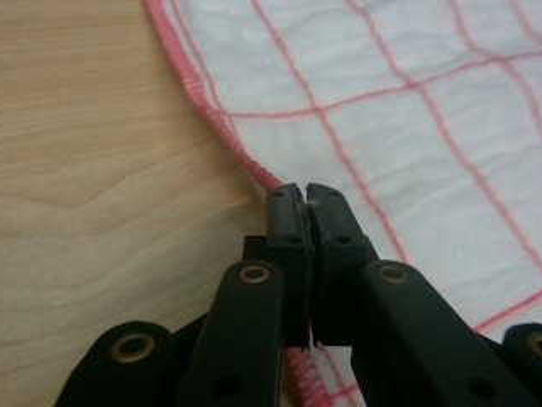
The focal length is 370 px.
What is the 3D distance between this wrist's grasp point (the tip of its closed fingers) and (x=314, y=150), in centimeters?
3.6

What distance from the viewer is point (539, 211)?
0.463 feet

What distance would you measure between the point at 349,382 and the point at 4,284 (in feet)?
0.31

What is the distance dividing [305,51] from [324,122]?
3.9 cm

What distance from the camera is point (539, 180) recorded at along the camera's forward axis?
0.487ft

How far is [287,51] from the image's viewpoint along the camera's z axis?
15.8 centimetres

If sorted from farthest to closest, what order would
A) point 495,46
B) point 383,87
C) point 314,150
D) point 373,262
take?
point 495,46 → point 383,87 → point 314,150 → point 373,262

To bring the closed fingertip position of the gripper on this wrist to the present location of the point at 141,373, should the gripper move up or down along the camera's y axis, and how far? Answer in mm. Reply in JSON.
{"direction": "down", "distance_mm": 17}

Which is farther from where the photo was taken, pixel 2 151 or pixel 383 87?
pixel 383 87

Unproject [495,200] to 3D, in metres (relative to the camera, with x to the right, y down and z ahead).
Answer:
(0.085, -0.001, 0.140)

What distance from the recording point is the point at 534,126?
163 millimetres

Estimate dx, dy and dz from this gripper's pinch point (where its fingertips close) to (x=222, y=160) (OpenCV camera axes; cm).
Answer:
(-2.5, -2.2, 1.3)

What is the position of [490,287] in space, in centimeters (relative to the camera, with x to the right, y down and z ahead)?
(7.3, 2.8, 12.2)

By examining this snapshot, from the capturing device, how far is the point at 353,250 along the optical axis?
76mm

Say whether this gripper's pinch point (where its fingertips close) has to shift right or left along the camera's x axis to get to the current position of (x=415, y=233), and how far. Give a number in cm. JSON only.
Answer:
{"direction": "right", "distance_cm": 4.1}

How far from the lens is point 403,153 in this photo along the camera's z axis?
0.468ft

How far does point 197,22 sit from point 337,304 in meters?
0.13

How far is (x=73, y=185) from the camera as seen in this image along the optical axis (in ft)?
0.37

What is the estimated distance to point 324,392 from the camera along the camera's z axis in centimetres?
8.7

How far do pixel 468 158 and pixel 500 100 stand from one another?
4.3cm

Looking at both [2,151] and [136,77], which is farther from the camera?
[136,77]

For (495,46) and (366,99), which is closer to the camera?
(366,99)

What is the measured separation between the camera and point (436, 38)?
181mm

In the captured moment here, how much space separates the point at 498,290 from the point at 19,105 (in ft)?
0.57

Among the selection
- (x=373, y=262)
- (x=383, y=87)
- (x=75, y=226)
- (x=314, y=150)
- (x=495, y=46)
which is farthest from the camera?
(x=495, y=46)

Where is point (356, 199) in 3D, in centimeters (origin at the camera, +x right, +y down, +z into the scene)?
(3.0, -0.1, 12.9)

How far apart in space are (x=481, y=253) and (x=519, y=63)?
0.375 feet
